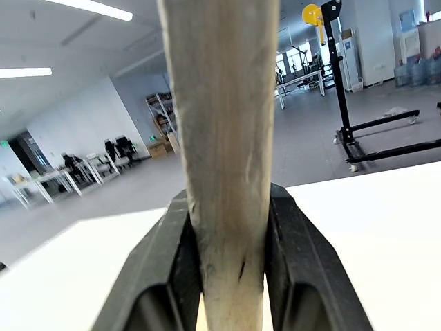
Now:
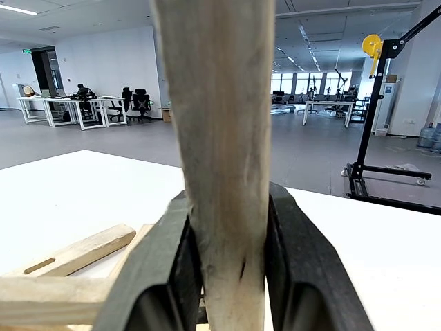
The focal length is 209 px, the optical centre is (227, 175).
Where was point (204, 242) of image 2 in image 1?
on the gripper
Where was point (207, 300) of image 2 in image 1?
on the gripper
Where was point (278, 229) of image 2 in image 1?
on the gripper
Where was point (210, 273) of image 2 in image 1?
on the gripper
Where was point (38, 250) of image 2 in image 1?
out of view
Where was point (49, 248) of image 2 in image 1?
out of view
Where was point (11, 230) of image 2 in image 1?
out of view
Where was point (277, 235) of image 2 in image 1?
on the gripper
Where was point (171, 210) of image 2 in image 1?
on the gripper
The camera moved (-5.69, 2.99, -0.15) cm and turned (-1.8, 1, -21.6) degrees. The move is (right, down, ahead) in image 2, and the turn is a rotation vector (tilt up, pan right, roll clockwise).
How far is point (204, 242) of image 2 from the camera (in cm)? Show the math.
Match in image 1: it moves with the camera, so can't triangulate
Depth ≈ 6.6 cm
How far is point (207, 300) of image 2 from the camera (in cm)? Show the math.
Match in image 1: it moves with the camera, so can't triangulate
Depth ≈ 7.9 cm
